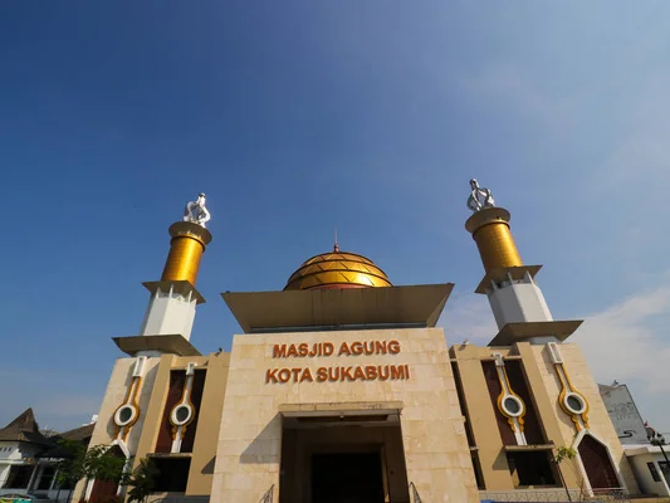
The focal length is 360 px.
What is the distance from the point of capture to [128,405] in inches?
872

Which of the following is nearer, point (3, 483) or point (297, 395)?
point (297, 395)

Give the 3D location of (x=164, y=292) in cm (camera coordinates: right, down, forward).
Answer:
(-1356, 334, 2813)

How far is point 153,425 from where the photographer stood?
21114 mm

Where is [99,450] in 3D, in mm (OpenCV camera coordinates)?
(-12458, 10621, 18766)

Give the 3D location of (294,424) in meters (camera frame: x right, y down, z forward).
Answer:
(-1.58, 6.83, 13.91)

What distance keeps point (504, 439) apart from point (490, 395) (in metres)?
2.39

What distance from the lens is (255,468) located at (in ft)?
38.7

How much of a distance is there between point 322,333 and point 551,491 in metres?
15.2

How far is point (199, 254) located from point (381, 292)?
22181 mm

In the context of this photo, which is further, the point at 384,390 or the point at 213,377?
the point at 213,377

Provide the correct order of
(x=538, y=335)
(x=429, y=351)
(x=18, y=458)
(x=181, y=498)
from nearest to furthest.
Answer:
(x=429, y=351) → (x=181, y=498) → (x=538, y=335) → (x=18, y=458)

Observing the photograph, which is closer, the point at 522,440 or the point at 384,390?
the point at 384,390

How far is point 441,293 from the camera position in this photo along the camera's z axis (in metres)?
15.0

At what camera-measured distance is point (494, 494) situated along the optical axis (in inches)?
708

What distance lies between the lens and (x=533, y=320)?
24.9 metres

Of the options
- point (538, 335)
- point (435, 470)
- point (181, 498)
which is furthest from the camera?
point (538, 335)

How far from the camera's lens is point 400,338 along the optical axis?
14.2m

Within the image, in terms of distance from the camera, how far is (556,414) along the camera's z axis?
20.6 meters

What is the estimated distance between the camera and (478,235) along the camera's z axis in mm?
30498

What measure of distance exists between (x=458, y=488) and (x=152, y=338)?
2143 cm

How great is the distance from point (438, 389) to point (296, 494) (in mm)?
8372

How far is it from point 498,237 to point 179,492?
28.2 m
